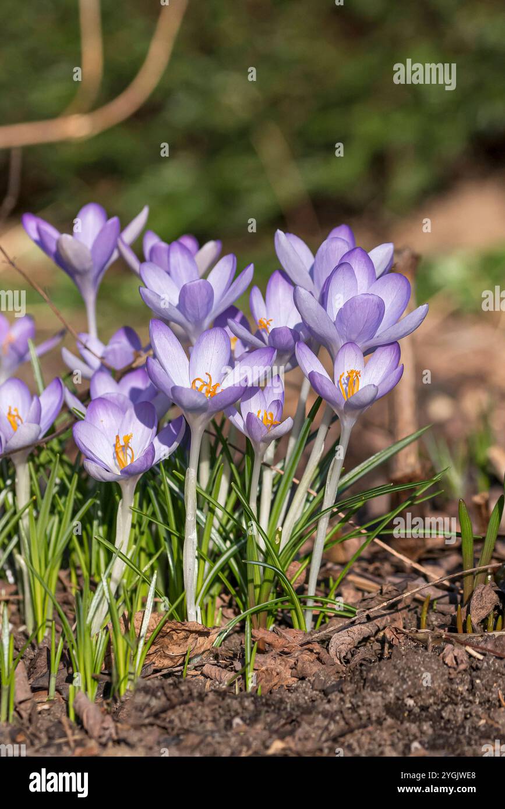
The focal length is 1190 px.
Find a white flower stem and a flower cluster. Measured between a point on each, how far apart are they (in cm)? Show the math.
White flower stem: pixel (324, 520), depth ≈ 42.8 cm
Flower cluster: pixel (210, 350), depth ≈ 40.7 cm
Gap across the image ≈ 7.3 cm
Depth gap = 42.8 − 40.7 = 2.1 cm
Total distance = √(gap across the image² + depth gap²) = √(7.3² + 2.1²) = 7.6 cm
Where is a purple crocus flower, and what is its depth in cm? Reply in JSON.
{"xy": [85, 248], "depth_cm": 45.5}
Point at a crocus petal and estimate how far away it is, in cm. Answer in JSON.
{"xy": [317, 320], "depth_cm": 39.8}
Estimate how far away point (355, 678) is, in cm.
42.0
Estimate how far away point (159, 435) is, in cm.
42.1
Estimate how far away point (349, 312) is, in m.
0.395
